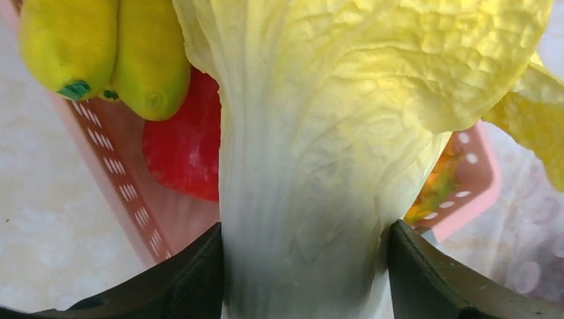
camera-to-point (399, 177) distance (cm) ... 11.1
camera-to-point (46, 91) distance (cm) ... 24.5
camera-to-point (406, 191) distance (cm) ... 11.5
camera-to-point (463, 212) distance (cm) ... 23.0
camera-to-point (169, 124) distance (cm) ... 22.9
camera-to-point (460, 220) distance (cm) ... 22.9
